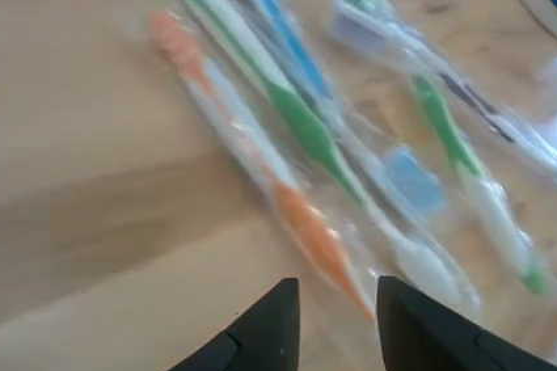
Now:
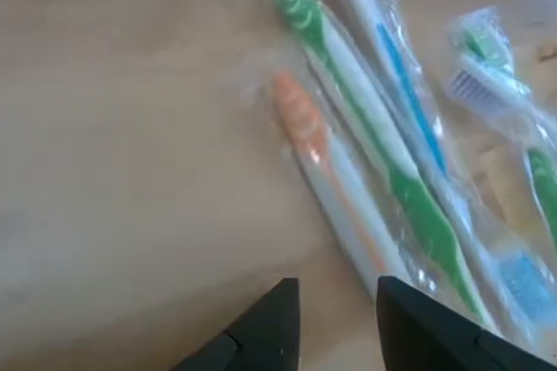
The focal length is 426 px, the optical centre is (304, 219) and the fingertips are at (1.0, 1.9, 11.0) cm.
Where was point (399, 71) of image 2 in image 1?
[272, 11]
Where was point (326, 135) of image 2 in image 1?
[203, 61]
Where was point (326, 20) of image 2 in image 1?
out of view
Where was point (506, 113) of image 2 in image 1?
[384, 45]
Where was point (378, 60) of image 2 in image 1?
[250, 4]
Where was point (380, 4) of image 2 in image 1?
out of view
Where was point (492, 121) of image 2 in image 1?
[373, 54]
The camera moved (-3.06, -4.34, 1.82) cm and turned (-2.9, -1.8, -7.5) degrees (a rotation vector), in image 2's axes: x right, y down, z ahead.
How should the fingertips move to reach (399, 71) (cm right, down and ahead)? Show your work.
In image 1: (272, 11)
Lens distortion: small
With the camera's turn undone = (272, 11) rotated by (2.9, 1.8, 7.5) degrees = (314, -18)
Parallax in y = -18 − 71 = -89 px
Pixels from centre = -18 − 219 = -237 px
Depth = (focal length × move down − pixels from centre × move ahead) / parallax = (426 × (-4.34) − (-237) × 1.82) / (-89) = (-1848.84 − (-431.34)) / (-89) = -1417.5 / (-89) = 15.9 cm
Right of the camera = (x − centre x) × depth / focal length = (399 − 304) × 15.9 / 426 = 3.5 cm
Down from the camera = (y − centre y) × depth / focal length = (71 − 219) × 15.9 / 426 = -5.5 cm
From the fingertips = (right, down, depth) − fingertips = (3.5, -5.5, 15.9) − (1.0, 1.9, 11.0) = (2.5, -7.4, 4.9) cm
Between the fingers? no
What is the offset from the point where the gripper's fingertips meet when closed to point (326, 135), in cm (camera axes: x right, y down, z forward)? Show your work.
In image 1: (203, 61)
Lens distortion: small
With the camera's turn undone = (203, 61) rotated by (2.9, 1.8, 7.5) degrees = (238, 26)
Parallax in y = 26 − 135 = -109 px
Pixels from centre = 26 − 219 = -193 px
Depth = (focal length × move down − pixels from centre × move ahead) / parallax = (426 × (-4.34) − (-193) × 1.82) / (-109) = (-1848.84 − (-351.26)) / (-109) = -1497.58 / (-109) = 13.7 cm
Right of the camera = (x − centre x) × depth / focal length = (326 − 304) × 13.7 / 426 = 0.7 cm
Down from the camera = (y − centre y) × depth / focal length = (135 − 219) × 13.7 / 426 = -2.7 cm
From the fingertips = (right, down, depth) − fingertips = (0.7, -2.7, 13.7) − (1.0, 1.9, 11.0) = (-0.3, -4.6, 2.7) cm
Between the fingers? no
